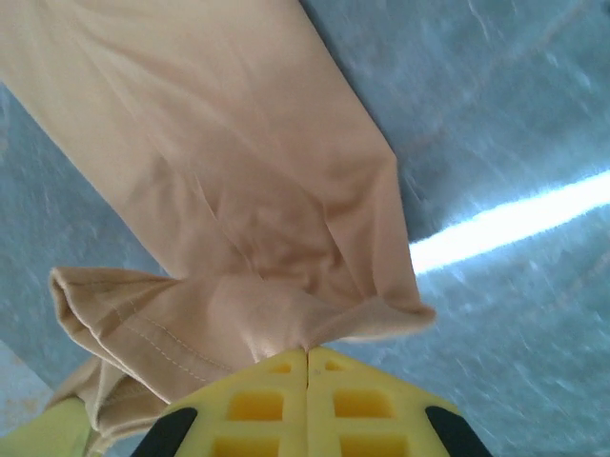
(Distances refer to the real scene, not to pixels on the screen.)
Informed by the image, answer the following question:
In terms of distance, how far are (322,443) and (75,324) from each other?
14.2 cm

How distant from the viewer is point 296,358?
83mm

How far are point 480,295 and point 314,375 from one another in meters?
0.15

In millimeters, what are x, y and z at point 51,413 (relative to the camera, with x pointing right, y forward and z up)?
(-115, 165, -85)

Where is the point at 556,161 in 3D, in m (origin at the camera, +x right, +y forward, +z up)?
(0.103, 0.154, 0.027)

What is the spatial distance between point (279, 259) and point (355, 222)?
0.06 m

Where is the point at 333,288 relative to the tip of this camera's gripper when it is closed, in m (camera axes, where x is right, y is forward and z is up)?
(0.014, 0.123, -0.002)

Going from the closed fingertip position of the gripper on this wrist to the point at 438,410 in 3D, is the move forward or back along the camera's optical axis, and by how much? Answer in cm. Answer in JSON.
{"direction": "back", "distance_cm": 3.1}

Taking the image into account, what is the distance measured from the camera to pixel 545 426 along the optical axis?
22.7cm

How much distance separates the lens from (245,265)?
242 mm

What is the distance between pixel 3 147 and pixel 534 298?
39.7cm

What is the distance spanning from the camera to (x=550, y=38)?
13.6 centimetres

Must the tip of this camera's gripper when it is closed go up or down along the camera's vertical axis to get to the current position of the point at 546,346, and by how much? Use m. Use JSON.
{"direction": "down", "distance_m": 0.030}

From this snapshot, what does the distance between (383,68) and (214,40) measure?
0.09 meters

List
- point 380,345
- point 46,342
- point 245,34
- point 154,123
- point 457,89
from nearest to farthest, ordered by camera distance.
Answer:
point 457,89 < point 245,34 < point 154,123 < point 380,345 < point 46,342

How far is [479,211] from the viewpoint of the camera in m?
0.18

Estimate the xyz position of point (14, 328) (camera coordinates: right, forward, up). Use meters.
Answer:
(-0.401, 0.504, -0.141)

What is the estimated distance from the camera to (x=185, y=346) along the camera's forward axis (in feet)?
0.52

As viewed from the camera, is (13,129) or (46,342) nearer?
(13,129)

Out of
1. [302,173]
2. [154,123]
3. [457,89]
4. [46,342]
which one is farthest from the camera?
[46,342]

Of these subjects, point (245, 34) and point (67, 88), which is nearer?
point (245, 34)

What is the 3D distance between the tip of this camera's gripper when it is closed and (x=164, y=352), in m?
0.09

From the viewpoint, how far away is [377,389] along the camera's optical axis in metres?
0.07

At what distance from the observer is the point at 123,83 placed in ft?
0.71

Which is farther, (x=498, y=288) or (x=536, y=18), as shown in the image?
(x=498, y=288)

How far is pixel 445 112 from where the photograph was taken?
0.532ft

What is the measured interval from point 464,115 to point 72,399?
8.82 inches
